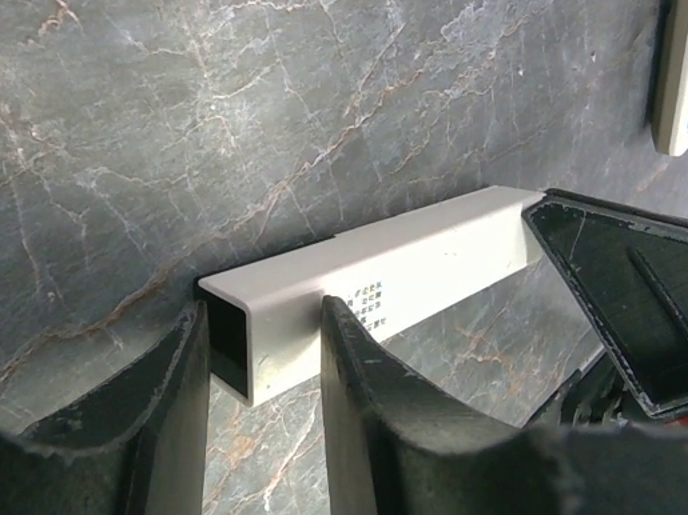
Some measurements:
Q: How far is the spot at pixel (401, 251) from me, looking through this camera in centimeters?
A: 17.1 cm
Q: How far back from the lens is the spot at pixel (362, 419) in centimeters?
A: 7.9 cm
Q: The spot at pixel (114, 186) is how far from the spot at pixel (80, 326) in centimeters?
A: 3.3 cm
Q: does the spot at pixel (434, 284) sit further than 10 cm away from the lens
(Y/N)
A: Y
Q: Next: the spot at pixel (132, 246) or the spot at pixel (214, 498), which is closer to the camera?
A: the spot at pixel (132, 246)
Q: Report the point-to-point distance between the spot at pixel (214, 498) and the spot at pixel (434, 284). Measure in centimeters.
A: 9.7 cm
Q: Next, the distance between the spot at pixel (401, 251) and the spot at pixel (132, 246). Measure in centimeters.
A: 7.7 cm
